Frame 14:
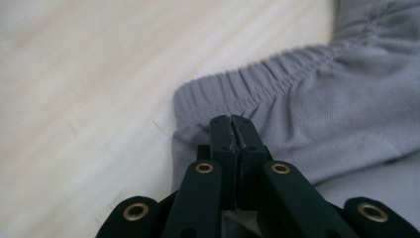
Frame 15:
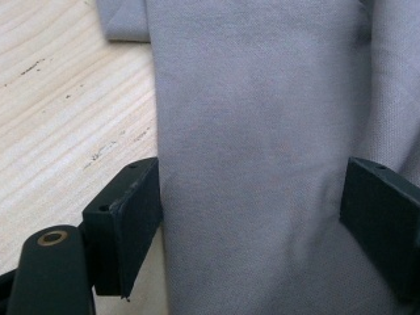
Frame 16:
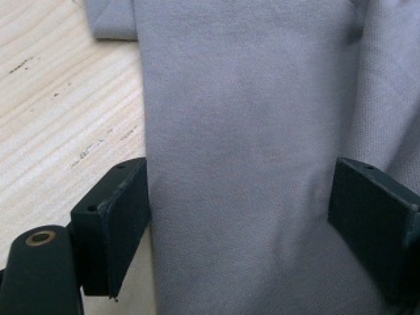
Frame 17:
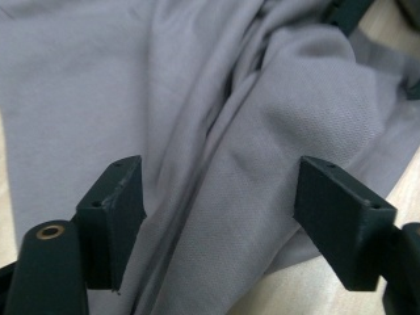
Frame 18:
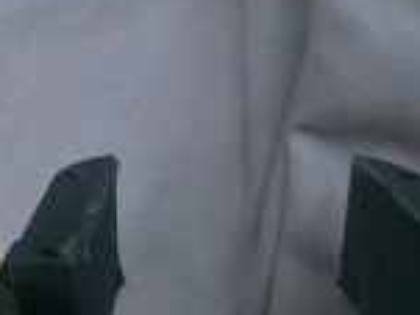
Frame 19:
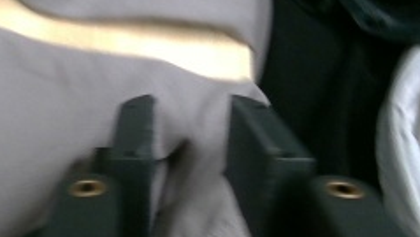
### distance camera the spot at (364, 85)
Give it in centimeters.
Around 30.3 centimeters

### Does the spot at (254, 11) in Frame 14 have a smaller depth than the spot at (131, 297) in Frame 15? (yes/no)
No

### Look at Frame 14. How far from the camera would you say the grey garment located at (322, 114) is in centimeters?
Around 10.8 centimeters

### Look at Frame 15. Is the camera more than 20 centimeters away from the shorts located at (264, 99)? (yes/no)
No

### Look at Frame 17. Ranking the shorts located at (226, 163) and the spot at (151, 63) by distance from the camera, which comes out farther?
The spot at (151, 63)

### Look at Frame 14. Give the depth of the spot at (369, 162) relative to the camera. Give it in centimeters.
Around 9.7 centimeters

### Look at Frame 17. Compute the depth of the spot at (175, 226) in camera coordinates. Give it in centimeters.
Around 10.0 centimeters

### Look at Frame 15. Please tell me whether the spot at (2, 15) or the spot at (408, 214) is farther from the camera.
The spot at (2, 15)

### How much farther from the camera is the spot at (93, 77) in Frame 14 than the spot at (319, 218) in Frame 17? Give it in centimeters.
6.1 centimeters

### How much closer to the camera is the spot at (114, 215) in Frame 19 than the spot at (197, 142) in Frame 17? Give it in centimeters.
4.2 centimeters

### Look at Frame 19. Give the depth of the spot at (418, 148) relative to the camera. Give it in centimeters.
Around 24.3 centimeters

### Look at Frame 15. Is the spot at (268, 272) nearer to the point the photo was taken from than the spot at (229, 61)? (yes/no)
Yes

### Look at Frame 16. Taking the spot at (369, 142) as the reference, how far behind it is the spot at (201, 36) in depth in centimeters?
Around 4.1 centimeters

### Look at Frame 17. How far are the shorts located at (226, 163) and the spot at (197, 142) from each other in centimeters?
Around 1.6 centimeters

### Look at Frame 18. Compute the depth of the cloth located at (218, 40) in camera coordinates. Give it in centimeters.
Around 18.3 centimeters

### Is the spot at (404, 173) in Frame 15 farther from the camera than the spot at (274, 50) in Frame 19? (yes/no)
No

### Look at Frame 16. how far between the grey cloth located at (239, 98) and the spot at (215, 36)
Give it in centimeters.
Around 4.6 centimeters

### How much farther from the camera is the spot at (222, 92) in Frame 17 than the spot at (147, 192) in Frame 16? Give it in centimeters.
2.8 centimeters

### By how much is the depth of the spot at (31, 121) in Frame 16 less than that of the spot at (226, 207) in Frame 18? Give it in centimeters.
3.8 centimeters

